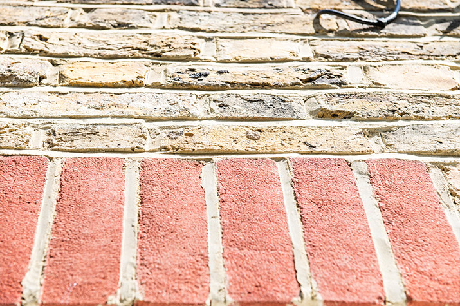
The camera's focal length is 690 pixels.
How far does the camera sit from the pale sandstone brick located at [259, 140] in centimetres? About 67.1 centimeters.
